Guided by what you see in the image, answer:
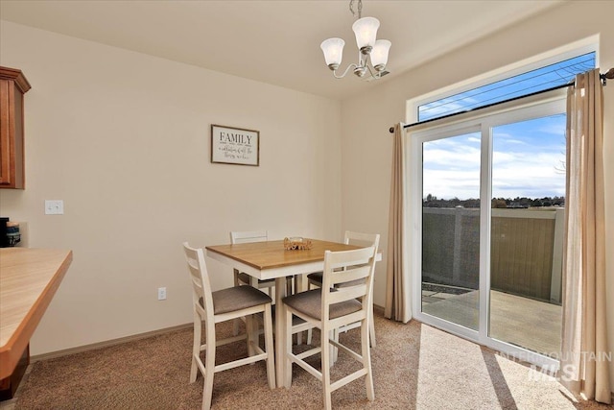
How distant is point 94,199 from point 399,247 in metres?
2.87

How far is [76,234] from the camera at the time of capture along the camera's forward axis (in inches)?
101

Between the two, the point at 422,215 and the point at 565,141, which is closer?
the point at 565,141

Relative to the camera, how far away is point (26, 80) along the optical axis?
90.0 inches

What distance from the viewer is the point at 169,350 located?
256 centimetres

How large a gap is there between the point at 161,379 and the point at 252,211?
1.81 meters

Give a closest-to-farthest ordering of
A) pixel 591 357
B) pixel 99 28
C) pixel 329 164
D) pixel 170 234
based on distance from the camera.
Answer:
pixel 591 357, pixel 99 28, pixel 170 234, pixel 329 164

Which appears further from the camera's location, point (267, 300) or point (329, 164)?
point (329, 164)

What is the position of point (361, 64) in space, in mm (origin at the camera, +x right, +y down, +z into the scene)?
(358, -925, 2018)

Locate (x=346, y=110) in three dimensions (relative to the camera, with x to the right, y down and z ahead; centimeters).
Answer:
(53, -125, 407)

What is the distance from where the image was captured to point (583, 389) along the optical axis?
6.32 ft

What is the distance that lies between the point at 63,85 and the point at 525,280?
4056 mm

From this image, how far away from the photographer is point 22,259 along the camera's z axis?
1.25 m

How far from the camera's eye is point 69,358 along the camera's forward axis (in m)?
2.45

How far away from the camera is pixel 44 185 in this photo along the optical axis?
2.45 m

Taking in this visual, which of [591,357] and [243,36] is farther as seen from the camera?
[243,36]

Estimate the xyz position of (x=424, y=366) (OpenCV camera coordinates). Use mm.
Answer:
(888, 1217, 2307)

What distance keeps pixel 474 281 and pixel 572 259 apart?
2.85ft

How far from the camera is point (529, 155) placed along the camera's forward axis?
2379 mm

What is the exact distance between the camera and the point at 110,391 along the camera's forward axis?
2.03m

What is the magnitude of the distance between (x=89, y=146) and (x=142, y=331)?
67.6 inches

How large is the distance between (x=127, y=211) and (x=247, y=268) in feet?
5.19

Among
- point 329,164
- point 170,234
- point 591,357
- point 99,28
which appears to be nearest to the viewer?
point 591,357
